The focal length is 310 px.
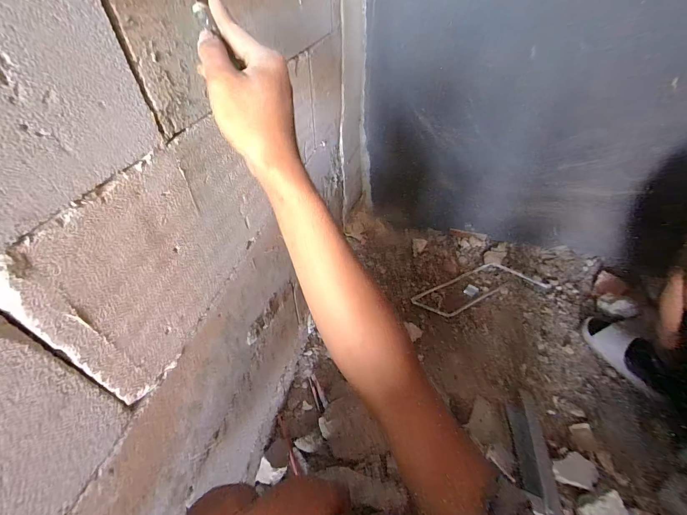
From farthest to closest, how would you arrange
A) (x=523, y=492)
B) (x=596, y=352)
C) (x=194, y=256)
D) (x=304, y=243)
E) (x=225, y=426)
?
(x=596, y=352) → (x=523, y=492) → (x=225, y=426) → (x=194, y=256) → (x=304, y=243)

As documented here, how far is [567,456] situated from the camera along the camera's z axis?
747 millimetres

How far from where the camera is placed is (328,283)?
26.9cm

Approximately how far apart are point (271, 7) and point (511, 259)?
1164 mm

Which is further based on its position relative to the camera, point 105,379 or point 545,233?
point 545,233

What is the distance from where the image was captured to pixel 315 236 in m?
0.257

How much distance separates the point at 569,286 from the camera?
44.00 inches

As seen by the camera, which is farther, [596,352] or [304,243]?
[596,352]

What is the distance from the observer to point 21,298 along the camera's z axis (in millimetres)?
195

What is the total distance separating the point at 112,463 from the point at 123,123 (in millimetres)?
307

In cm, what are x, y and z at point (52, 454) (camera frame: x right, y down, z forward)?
(-22.0, 14.9, 23.2)

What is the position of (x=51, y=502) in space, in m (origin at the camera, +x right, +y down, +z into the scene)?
(-0.225, 0.188, 0.236)

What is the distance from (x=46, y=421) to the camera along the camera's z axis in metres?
0.224

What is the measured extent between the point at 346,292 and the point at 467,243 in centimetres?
112.5

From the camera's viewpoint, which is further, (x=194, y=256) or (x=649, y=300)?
(x=649, y=300)

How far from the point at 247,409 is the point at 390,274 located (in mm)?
793

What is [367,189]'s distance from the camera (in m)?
1.295

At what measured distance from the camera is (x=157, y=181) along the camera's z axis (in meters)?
0.286

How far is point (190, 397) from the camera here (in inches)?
15.47

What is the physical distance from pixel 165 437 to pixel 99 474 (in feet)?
0.270

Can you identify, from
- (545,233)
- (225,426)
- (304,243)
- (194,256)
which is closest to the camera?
(304,243)

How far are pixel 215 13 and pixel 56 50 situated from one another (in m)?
0.118

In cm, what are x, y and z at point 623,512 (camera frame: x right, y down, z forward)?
(59.7, 54.5, 65.6)
